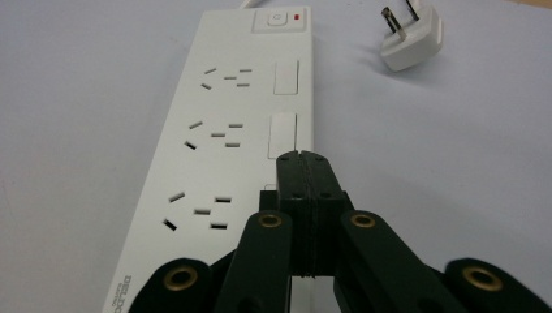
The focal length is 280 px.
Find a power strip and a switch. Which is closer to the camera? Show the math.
Power strip: pixel (238, 121), depth ≈ 15.8 cm
Switch: pixel (287, 65), depth ≈ 17.8 cm
Comparison: 15.8 < 17.8
Closer: power strip
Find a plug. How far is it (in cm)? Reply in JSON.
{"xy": [413, 43], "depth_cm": 17.5}
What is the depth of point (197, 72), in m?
0.183
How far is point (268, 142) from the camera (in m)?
0.149
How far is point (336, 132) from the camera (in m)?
0.178
